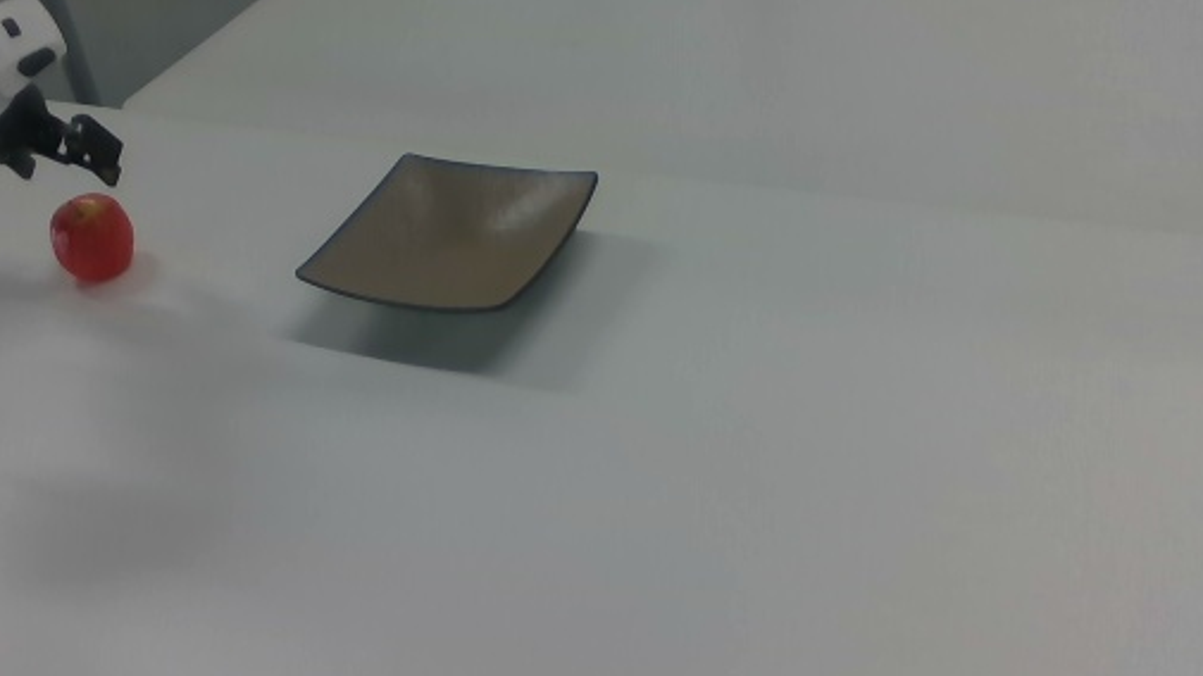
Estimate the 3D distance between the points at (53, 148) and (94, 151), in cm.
4.3
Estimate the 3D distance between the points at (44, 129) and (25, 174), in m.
0.129
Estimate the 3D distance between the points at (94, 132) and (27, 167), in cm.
13.5
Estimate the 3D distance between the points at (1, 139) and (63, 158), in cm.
7.2
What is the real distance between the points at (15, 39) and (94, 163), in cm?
15.9
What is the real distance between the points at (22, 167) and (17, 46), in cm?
21.3
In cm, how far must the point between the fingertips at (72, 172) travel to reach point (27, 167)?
4.5
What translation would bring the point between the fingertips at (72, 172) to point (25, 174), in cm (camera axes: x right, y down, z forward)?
-4.6, 0.2, 0.2
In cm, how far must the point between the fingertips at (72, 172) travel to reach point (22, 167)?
4.7
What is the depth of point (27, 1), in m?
1.219
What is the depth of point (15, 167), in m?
1.365
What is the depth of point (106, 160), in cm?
129.9
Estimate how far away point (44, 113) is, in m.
1.265
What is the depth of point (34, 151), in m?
1.288
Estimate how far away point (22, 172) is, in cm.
137.7
